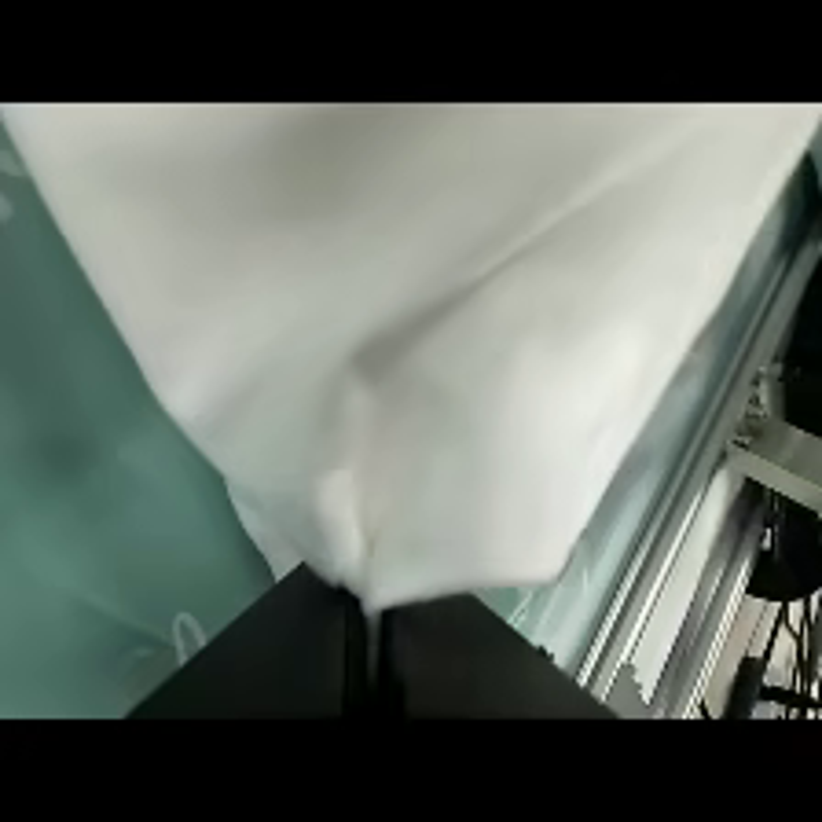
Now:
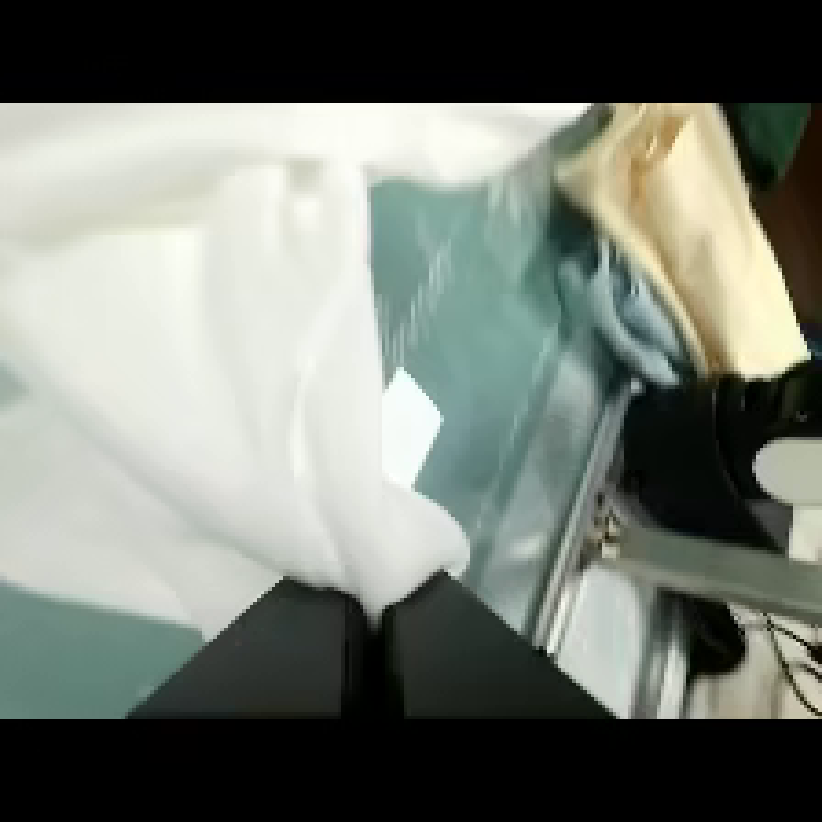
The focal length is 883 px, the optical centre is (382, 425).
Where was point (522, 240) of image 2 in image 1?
out of view
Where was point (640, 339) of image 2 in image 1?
out of view
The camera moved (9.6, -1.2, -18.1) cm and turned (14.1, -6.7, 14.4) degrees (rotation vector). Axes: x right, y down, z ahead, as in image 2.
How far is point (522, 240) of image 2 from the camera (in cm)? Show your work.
Same point in image 1: out of view, so can't triangulate
Depth: about 60.2 cm
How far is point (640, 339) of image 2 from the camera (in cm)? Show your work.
Same point in image 1: out of view, so can't triangulate
Depth: about 64.5 cm
